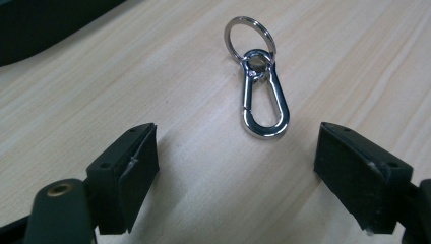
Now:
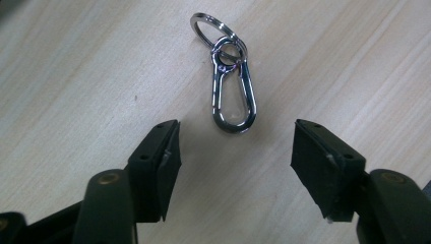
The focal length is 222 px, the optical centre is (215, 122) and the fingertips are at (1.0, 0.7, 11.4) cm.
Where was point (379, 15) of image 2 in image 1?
[398, 41]
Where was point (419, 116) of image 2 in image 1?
out of view
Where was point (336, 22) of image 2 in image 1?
[357, 47]
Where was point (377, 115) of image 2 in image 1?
[429, 130]
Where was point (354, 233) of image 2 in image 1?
out of view
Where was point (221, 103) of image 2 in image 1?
[251, 107]
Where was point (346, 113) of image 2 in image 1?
[390, 125]
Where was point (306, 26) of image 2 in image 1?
[328, 50]
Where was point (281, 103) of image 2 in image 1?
[314, 113]
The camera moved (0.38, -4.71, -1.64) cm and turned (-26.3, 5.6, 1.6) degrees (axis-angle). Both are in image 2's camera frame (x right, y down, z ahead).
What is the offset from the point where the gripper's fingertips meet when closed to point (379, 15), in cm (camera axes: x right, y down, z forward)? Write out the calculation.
In image 1: (398, 41)
Lens distortion: small
Without the rotation = (398, 41) rotated by (26.3, -5.6, -1.6) degrees = (414, -102)
Shift in y = -102 − 15 = -117 px
Pixels from centre = -102 − 122 = -224 px
Depth = (focal length × move down − pixels from centre × move ahead) ÷ shift = (222 × (-4.71) − (-224) × (-1.64)) ÷ (-117) = (-1045.62 − 367.36) ÷ (-117) = -1412.98 ÷ (-117) = 12.1 cm
Right of the camera ≈ 9.1 cm
Down from the camera ≈ -5.9 cm
Offset = (right, down, depth) − fingertips = (9.1, -5.9, 12.1) − (1.0, 0.7, 11.4) = (8.1, -6.6, 0.7) cm
Would closing now pinch that exact spot? no
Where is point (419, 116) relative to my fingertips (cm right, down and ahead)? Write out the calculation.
In image 1: out of view, so can't triangulate
Estimated depth ≈ 13.2 cm
Right of the camera ≈ 12.3 cm
Down from the camera ≈ -0.3 cm
Offset = (right, down, depth) − fingertips = (12.3, -0.3, 13.2) − (1.0, 0.7, 11.4) = (11.3, -1.0, 1.8) cm
Would closing now pinch that exact spot? no
